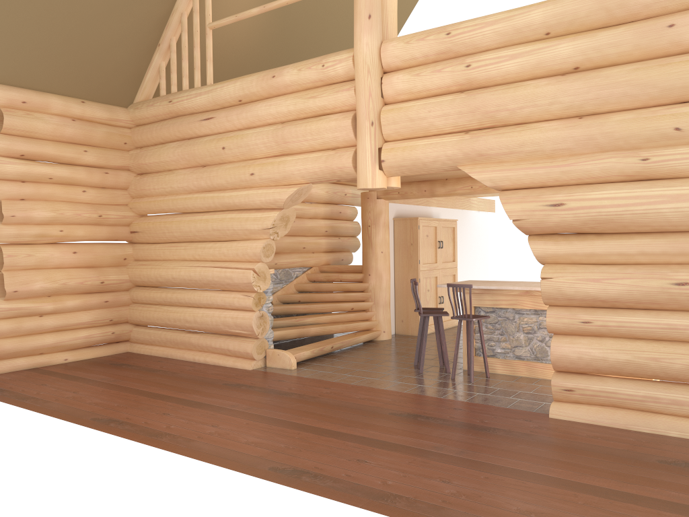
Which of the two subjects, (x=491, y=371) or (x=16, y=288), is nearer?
(x=491, y=371)

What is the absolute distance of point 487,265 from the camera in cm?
1646

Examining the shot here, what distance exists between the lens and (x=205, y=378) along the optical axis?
8498 mm

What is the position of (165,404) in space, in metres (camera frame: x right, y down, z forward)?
(-2.13, 1.74, 7.11)

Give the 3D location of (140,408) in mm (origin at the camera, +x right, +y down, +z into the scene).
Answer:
(-2378, 1751, 6949)

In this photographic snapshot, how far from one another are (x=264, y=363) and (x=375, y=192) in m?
4.14

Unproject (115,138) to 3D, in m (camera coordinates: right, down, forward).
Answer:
(-4.02, -2.11, 10.47)

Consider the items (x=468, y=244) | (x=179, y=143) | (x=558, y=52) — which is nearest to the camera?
(x=558, y=52)

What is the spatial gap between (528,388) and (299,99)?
16.4 feet

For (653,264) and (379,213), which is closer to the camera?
(653,264)

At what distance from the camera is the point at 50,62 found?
367 inches

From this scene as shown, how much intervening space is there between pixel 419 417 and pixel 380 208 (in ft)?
19.3

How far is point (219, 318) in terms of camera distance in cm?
941

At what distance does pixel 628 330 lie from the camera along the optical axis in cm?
597

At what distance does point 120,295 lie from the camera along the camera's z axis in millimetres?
10658

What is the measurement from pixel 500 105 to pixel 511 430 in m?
3.51

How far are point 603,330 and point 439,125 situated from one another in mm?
2982

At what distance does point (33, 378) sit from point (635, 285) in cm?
803

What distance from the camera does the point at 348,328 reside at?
11.0 meters

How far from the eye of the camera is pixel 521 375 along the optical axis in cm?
833

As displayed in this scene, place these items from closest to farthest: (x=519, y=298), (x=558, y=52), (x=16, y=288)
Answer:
(x=558, y=52) → (x=519, y=298) → (x=16, y=288)

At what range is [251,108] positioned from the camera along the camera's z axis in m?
8.99

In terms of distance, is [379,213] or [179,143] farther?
[379,213]
